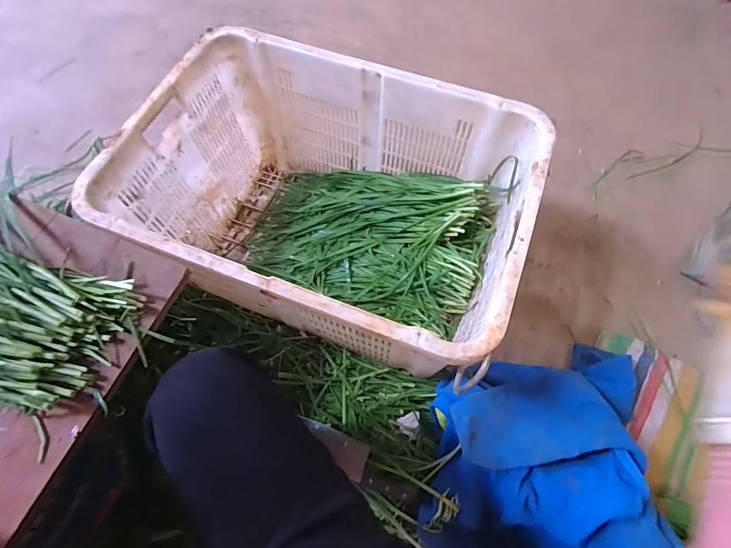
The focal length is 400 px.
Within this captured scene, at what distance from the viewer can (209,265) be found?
55.9 cm

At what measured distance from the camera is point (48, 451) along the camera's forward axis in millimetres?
461

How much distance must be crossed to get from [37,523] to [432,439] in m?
0.598

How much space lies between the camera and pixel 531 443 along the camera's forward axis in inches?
27.17

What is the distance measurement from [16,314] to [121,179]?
296 mm

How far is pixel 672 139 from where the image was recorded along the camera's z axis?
1135mm

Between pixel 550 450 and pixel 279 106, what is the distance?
2.824 feet

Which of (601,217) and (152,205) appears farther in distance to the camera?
(601,217)

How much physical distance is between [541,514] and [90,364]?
0.701m

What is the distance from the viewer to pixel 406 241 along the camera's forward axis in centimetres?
82.7

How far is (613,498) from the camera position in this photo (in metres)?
0.604

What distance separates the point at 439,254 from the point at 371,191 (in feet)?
0.704

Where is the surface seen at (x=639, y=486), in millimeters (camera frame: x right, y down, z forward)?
(405, 313, 592)

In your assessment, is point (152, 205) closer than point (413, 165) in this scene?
Yes

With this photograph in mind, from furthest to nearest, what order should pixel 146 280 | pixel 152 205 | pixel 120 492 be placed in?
pixel 152 205 → pixel 120 492 → pixel 146 280

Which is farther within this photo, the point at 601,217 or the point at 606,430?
the point at 601,217

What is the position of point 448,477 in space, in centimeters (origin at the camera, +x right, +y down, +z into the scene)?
(14.8, 36.3, 71.7)

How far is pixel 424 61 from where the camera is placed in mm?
1226

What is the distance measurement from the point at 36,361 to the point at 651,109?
151.9 centimetres

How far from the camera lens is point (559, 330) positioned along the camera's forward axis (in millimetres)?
906

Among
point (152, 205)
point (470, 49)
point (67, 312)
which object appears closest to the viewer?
point (67, 312)

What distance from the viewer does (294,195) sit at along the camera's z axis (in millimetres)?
1038

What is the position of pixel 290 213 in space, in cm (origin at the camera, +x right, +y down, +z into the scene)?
(-18.5, -15.0, 99.3)
